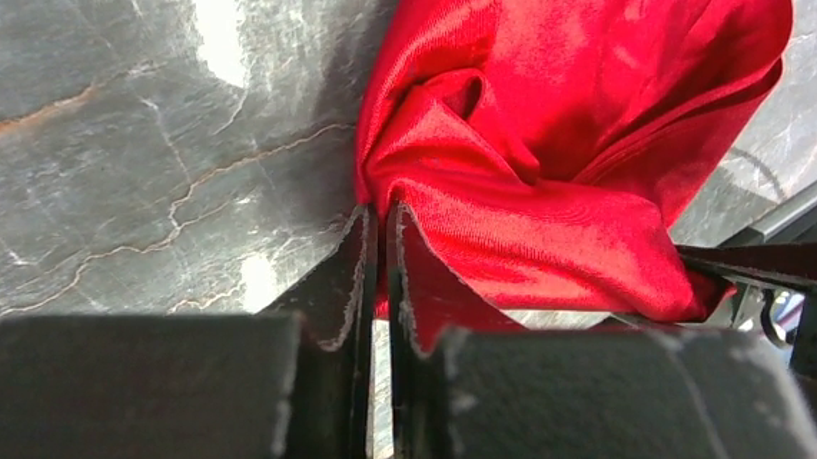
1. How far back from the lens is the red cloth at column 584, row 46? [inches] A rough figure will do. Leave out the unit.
8
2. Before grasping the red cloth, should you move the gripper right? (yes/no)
Yes.
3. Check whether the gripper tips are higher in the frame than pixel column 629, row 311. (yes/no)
Yes.
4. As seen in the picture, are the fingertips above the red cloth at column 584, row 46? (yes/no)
No.
